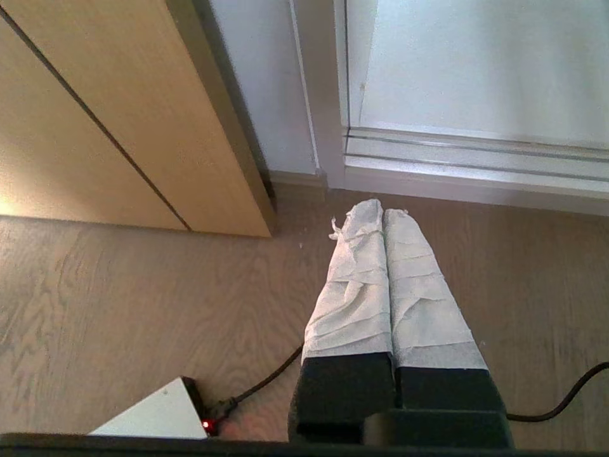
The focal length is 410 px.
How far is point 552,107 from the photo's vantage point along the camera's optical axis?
2.484 feet

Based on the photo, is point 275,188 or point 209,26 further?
point 275,188

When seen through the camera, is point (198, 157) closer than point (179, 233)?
Yes

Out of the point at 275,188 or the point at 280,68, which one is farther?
the point at 275,188

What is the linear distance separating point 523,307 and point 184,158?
23.00 inches

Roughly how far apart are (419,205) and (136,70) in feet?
1.786

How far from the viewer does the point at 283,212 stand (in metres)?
0.792

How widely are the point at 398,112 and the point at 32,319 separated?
74.8 cm

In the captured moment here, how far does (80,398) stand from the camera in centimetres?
67.6

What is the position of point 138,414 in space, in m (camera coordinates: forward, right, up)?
(0.605, -0.235, -0.265)

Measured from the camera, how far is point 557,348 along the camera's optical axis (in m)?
0.641

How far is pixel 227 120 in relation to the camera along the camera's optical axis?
1.545 ft

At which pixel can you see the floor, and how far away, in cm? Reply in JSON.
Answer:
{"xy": [91, 305], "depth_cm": 74.1}

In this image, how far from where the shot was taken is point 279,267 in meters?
0.744

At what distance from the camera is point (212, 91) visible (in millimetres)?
422

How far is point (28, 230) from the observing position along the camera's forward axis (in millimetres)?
815

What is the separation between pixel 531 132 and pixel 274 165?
1.578 ft

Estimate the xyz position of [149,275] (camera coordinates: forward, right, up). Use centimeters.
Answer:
(75.8, -27.4, -8.4)
